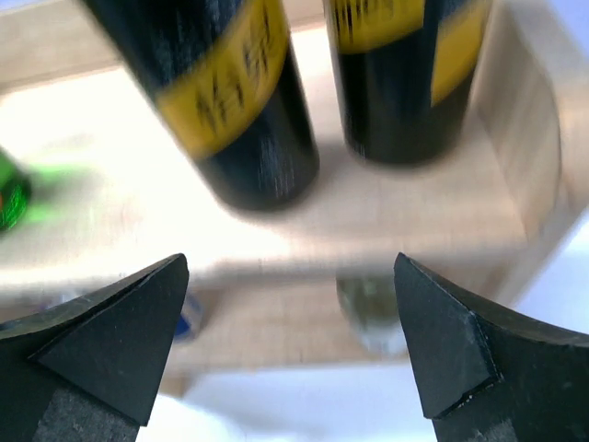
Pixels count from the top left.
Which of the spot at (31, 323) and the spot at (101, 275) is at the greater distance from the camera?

The spot at (101, 275)

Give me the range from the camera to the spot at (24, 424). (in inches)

2.7 in

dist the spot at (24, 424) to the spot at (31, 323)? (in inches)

0.8 in

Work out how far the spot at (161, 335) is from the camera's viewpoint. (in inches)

4.9 in

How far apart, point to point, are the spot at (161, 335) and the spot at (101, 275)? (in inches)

3.0 in

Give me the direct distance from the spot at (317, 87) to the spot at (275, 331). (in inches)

9.6 in

